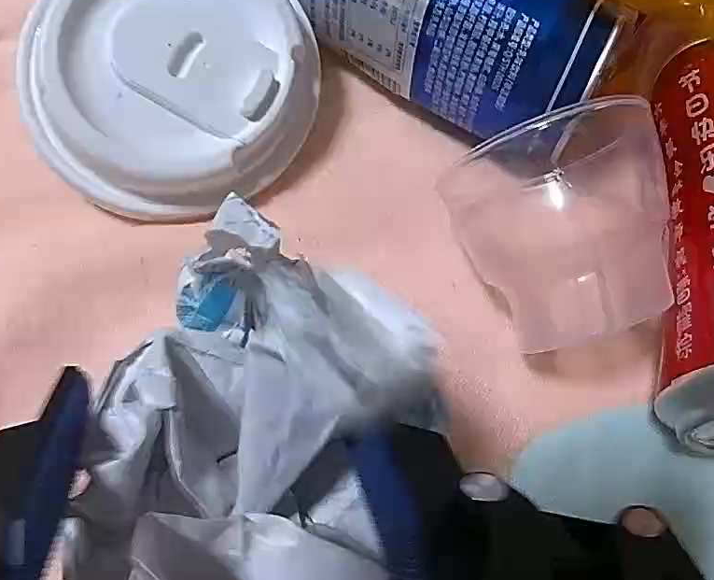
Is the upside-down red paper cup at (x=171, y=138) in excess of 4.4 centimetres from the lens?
Not in this picture

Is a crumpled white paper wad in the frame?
Yes

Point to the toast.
Can't see any toast

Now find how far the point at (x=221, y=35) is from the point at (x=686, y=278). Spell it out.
Fourteen centimetres

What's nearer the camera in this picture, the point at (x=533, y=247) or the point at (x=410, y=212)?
The point at (x=533, y=247)

